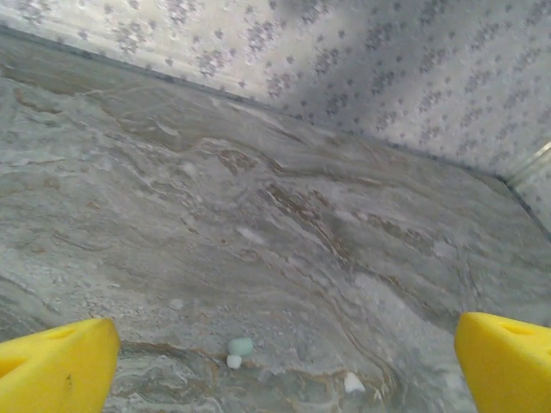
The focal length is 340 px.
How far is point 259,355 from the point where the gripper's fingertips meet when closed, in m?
0.23

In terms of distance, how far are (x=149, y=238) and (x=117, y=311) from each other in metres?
0.08

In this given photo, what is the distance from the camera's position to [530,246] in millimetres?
648

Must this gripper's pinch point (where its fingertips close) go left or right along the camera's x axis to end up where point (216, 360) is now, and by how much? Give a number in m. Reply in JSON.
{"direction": "left", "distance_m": 0.054}

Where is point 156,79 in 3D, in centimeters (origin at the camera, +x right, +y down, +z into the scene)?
(-18.2, -18.8, 49.5)

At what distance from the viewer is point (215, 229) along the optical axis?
36.4 cm

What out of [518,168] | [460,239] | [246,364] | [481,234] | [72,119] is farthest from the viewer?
[518,168]

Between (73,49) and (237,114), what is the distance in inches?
9.47

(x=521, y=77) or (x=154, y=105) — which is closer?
(x=154, y=105)

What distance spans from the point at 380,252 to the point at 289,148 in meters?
0.20

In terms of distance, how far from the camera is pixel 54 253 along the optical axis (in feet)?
0.92

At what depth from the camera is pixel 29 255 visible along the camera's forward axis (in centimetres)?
27.0

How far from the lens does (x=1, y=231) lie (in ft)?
0.90

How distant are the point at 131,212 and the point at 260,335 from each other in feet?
0.57

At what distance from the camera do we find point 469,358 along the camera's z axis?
0.09 m

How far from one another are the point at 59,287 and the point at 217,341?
0.13 metres

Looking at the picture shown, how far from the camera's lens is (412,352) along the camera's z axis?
36.7cm

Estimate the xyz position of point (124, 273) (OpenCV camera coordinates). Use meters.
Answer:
(-0.136, 0.058, 0.294)

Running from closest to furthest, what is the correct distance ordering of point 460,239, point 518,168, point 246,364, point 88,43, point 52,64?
1. point 246,364
2. point 52,64
3. point 88,43
4. point 460,239
5. point 518,168

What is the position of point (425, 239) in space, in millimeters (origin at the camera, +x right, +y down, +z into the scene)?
(224, 50, 515)

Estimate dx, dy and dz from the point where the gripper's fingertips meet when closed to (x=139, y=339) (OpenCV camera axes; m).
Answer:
(-0.112, 0.070, 0.172)

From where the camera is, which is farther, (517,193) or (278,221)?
(517,193)

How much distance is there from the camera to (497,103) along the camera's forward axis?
669 millimetres

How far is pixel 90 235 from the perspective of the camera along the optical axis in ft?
0.99

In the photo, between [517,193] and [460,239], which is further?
[517,193]

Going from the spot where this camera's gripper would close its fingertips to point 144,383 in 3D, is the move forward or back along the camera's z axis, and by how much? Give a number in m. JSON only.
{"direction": "forward", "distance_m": 0.154}

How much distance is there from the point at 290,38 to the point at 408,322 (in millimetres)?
429
